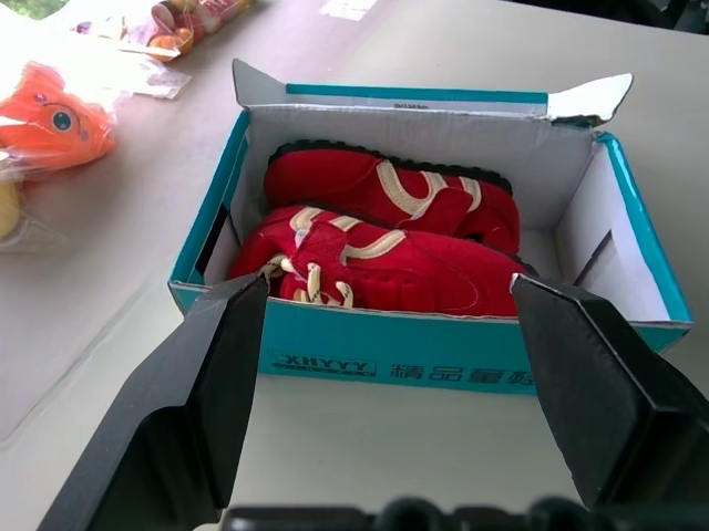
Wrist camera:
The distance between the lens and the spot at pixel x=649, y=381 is 6.3 cm.
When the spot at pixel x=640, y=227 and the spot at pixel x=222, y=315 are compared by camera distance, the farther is the spot at pixel x=640, y=227.
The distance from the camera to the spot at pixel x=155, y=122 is 39.4 cm.
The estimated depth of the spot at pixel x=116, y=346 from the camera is 25.5 cm.
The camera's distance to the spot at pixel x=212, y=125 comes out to 38.6 cm.
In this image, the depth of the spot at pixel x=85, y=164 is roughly 36.3 cm.
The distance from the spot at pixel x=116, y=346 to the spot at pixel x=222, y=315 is 21.7 cm.
